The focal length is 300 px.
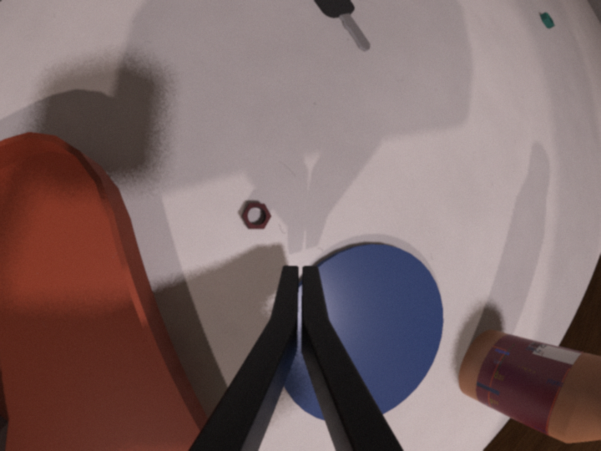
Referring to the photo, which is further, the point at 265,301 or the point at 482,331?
the point at 482,331

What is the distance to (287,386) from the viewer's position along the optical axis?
113mm

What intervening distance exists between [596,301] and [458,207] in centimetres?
73.5

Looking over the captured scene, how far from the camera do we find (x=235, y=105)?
0.377ft

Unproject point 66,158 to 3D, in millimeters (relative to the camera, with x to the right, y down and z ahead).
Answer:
(-91, -26, 91)

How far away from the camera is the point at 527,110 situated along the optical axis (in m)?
0.182

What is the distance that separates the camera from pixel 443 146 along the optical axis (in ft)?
0.483

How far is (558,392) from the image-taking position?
0.085 metres

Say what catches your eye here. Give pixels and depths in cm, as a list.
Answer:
- key [344,14]: 13.0 cm
- nut [265,215]: 11.3 cm
- bottle [536,384]: 9.8 cm
- coaster [376,322]: 12.6 cm

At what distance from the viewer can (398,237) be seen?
135 millimetres

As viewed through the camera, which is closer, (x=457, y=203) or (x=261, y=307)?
(x=261, y=307)

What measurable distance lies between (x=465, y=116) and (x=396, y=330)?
12.9cm

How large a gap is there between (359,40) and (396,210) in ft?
0.291

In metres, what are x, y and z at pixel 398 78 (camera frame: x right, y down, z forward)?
(0.052, -0.077, 0.140)

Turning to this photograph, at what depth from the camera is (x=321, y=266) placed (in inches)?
4.68

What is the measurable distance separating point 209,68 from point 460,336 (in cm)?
18.7

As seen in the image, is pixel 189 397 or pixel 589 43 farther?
pixel 589 43

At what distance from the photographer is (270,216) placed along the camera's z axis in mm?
113
